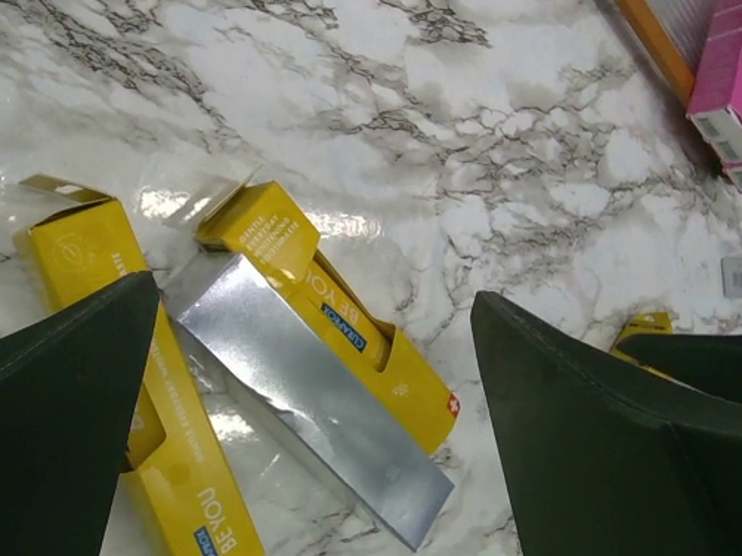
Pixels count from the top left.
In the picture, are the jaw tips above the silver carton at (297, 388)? Yes.
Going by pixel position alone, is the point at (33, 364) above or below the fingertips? The point at (33, 364) appears below the fingertips in the camera image.
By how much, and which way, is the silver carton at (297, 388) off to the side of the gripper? Approximately 0.3 inches to the left.
